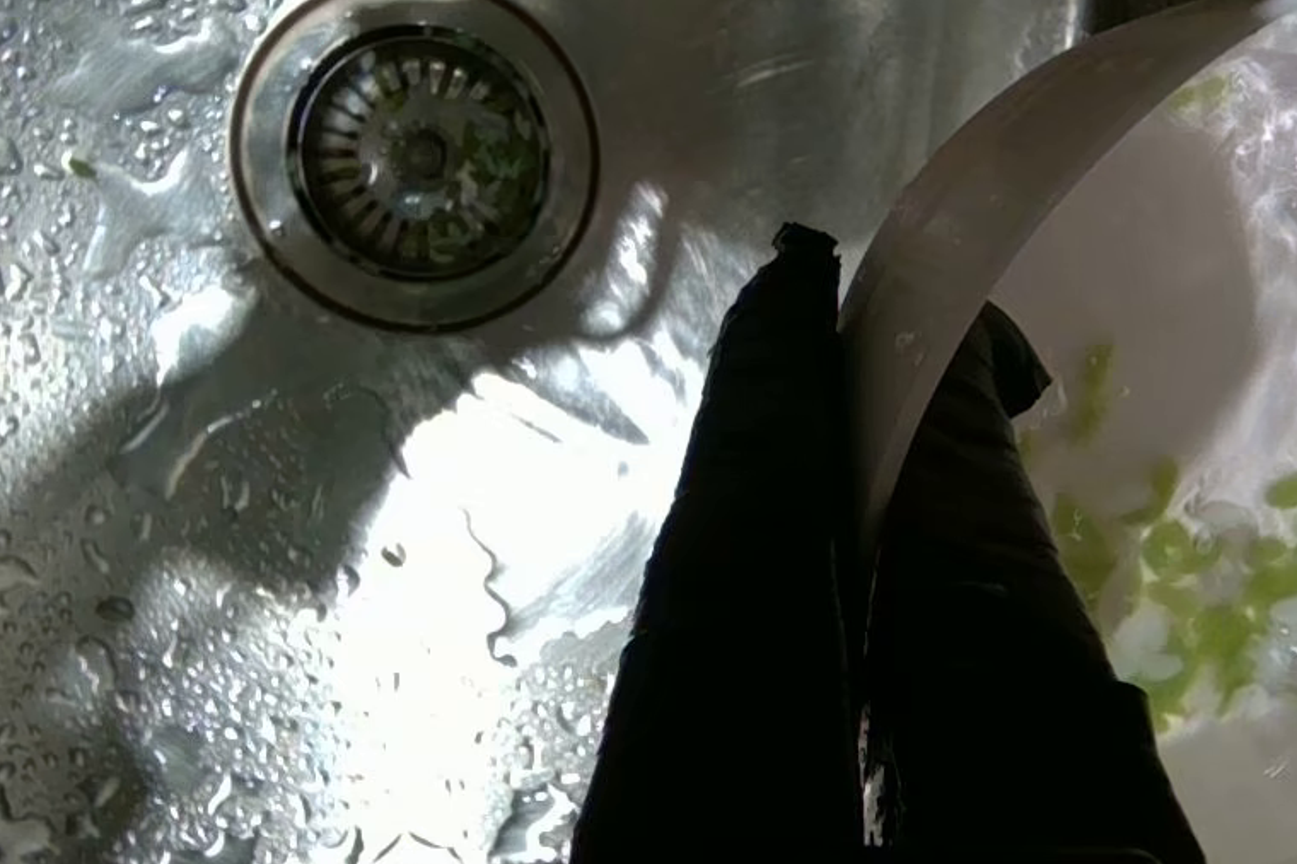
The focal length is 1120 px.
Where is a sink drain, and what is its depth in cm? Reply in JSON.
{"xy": [408, 125], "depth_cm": 36.6}
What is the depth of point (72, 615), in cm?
37.4
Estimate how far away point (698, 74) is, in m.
0.383
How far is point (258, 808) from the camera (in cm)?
40.2
